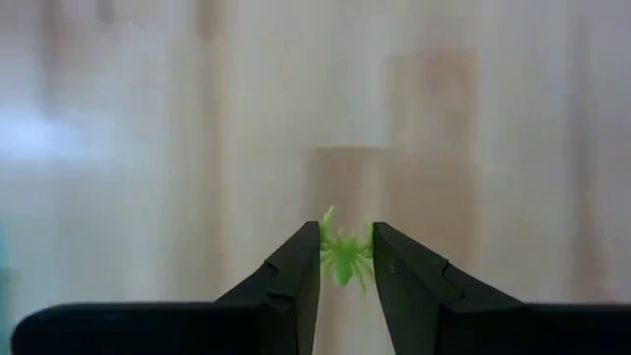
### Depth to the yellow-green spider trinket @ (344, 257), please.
0.109m

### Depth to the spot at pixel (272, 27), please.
0.176m

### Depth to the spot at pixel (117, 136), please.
0.193m

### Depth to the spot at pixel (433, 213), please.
0.163m

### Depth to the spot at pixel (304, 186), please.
0.174m

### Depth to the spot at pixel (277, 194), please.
0.177m

